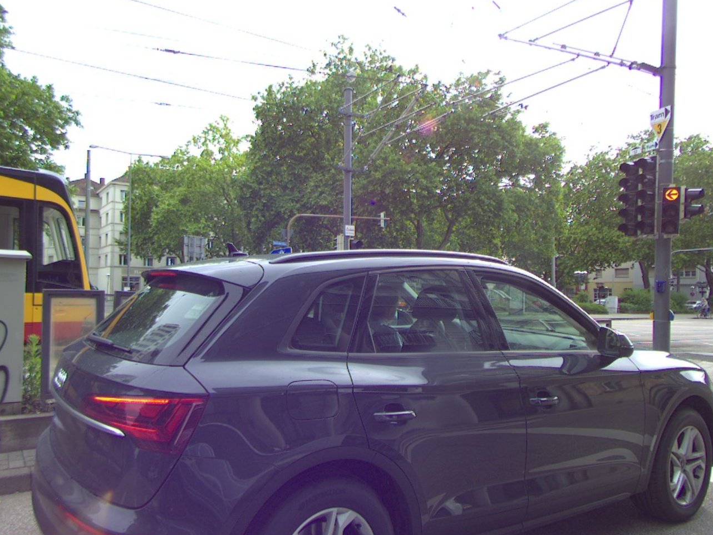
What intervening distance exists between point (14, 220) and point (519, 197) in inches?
1436

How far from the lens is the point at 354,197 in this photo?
3880 cm

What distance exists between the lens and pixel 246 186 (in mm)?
43693

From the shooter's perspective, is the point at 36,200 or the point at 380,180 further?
the point at 380,180

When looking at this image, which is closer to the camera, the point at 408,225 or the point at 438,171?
the point at 438,171

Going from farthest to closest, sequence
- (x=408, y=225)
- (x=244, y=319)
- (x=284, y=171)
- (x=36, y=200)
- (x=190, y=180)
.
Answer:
(x=190, y=180) → (x=408, y=225) → (x=284, y=171) → (x=36, y=200) → (x=244, y=319)

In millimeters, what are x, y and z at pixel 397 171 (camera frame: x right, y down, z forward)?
(2547, -5908, 35859)

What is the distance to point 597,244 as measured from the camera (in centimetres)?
7610

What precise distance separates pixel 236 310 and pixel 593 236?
3162 inches

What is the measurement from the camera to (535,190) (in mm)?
44391

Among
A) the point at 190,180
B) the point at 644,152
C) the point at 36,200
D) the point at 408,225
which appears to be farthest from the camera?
the point at 190,180

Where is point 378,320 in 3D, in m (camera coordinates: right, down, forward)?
(0.14, 0.35, 3.79)

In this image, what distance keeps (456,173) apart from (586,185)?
44.6 metres

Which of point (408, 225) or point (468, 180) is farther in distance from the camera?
point (408, 225)

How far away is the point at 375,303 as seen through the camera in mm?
3722

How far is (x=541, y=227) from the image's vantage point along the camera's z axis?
147ft

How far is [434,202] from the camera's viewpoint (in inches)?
1773

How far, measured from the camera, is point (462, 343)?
291 centimetres

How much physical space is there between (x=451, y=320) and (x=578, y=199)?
8344 centimetres

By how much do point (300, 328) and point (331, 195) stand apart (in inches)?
1598

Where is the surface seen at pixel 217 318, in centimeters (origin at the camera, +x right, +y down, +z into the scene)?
(-54, 19, 208)

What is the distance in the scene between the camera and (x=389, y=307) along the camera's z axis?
375 centimetres

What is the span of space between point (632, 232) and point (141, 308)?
993 cm
